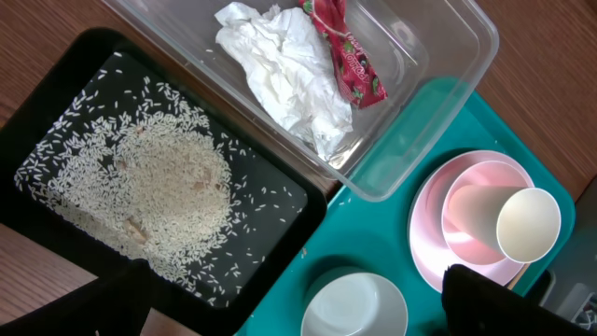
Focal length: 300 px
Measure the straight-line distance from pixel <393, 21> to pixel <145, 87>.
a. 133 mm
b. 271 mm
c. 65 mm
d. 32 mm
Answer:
b
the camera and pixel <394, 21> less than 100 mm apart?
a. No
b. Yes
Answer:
a
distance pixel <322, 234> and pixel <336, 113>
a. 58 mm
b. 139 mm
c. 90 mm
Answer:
b
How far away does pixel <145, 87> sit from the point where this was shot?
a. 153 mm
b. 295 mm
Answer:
b
